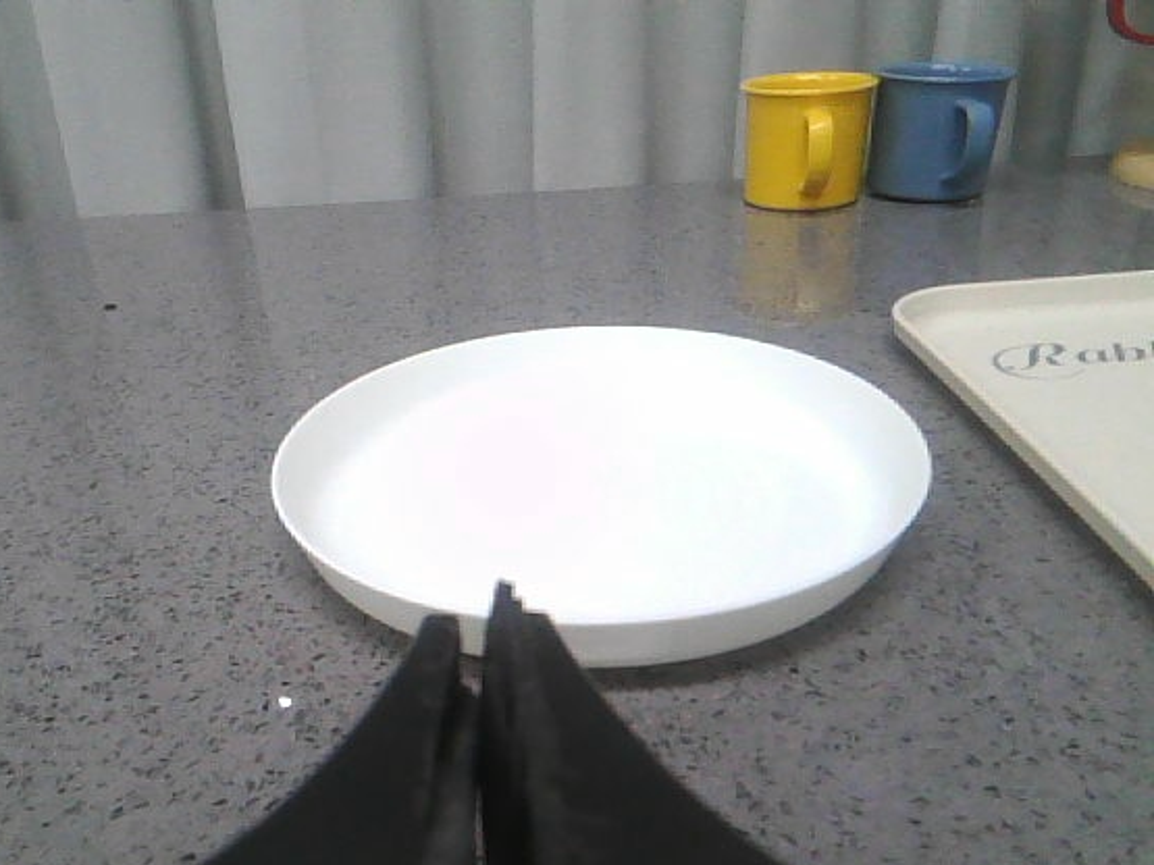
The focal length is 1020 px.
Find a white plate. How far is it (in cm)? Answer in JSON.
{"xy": [604, 479], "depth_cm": 31.5}
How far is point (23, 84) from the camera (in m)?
0.680
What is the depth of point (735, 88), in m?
0.676
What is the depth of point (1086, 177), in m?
0.630
